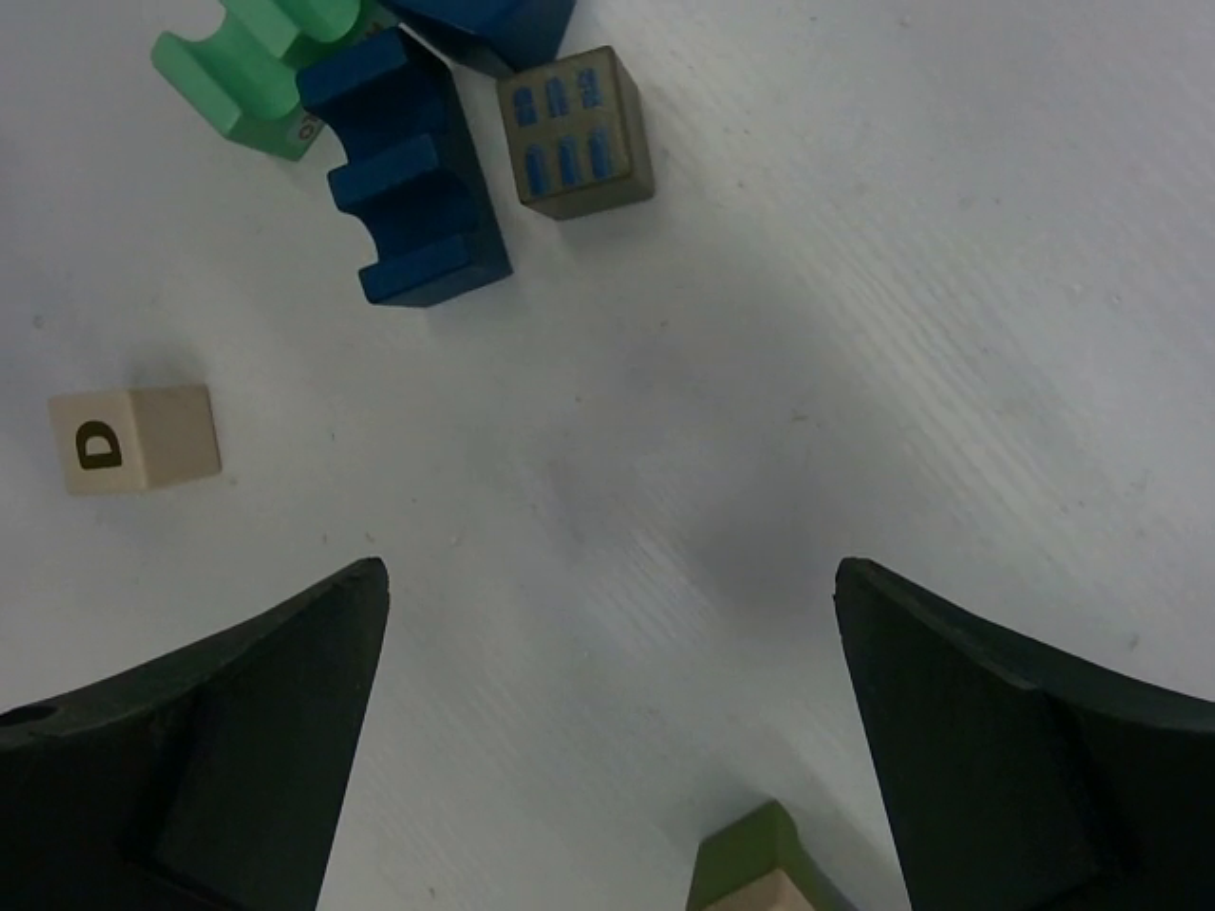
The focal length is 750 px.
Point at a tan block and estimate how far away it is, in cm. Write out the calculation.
Pixel: (128, 441)
Endpoints: (130, 390), (140, 490)
Size in the image = √((140 − 130)² + (490 − 390)²) = 100 px
Actual size ≈ 2.8 cm
Depth = focal length × actual size ÷ size in the image = 750 × 2.8 ÷ 100 = 21.0 cm
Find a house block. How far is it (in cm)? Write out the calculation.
Pixel: (572, 112)
Endpoints: (562, 61), (592, 212)
Size in the image = √((592 − 562)² + (212 − 61)²) = 154 px
Actual size ≈ 3.3 cm
Depth = focal length × actual size ÷ size in the image = 750 × 3.3 ÷ 154 = 16.1 cm
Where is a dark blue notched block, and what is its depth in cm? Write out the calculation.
Pixel: (411, 181)
Endpoints: (334, 193), (473, 147)
Size in the image = √((473 − 334)² + (193 − 147)²) = 146 px
Actual size ≈ 3.6 cm
Depth = focal length × actual size ÷ size in the image = 750 × 3.6 ÷ 146 = 18.5 cm
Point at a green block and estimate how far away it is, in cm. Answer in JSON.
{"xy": [234, 74], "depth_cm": 18.8}
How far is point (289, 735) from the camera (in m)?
0.103
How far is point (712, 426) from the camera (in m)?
0.196
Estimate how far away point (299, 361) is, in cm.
21.7
